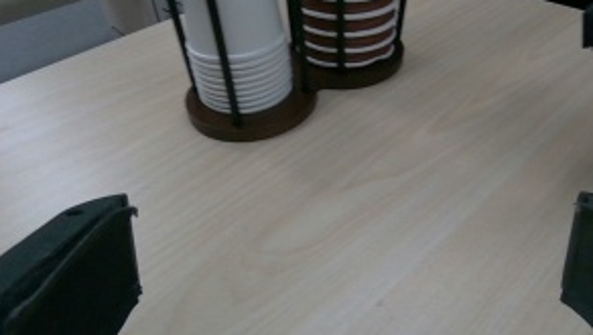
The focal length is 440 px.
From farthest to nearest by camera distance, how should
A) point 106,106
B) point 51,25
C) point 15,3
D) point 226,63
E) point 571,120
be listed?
point 51,25 → point 15,3 → point 106,106 → point 571,120 → point 226,63

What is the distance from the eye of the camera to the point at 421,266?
23.6 centimetres

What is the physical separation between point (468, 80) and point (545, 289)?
0.203 meters

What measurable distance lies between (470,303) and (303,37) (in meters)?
0.210

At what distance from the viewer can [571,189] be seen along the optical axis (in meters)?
0.268

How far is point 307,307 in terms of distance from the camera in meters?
0.224

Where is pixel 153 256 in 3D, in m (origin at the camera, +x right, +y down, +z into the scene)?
(-0.083, 0.052, 0.257)

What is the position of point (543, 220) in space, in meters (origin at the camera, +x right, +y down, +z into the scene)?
(0.145, 0.031, 0.252)

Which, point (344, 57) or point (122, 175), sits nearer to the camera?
point (122, 175)

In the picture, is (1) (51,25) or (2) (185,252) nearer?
(2) (185,252)

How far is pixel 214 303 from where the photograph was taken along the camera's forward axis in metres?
0.230

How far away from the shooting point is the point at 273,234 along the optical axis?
262mm

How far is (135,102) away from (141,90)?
0.020m

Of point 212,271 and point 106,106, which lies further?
point 106,106

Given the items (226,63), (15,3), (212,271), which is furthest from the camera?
(15,3)

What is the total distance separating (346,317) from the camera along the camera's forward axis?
218 millimetres

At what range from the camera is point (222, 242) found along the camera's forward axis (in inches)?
10.27

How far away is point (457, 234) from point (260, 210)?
11.9cm

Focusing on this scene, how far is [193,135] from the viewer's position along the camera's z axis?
34.1 cm

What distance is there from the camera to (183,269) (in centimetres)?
24.9

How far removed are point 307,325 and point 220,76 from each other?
18.3 cm

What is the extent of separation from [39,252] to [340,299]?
0.180m

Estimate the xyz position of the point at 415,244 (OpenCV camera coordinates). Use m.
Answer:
(0.068, 0.044, 0.248)
